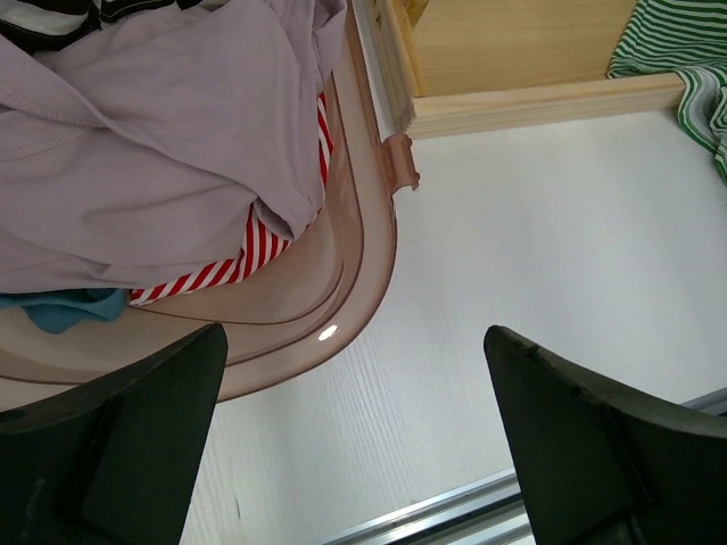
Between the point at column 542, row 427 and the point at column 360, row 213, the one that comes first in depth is the point at column 542, row 427.
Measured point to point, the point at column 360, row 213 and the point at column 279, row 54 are 117 millimetres apart.
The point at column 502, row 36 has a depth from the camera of 463 millimetres.
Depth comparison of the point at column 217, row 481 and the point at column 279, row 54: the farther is the point at column 217, row 481.
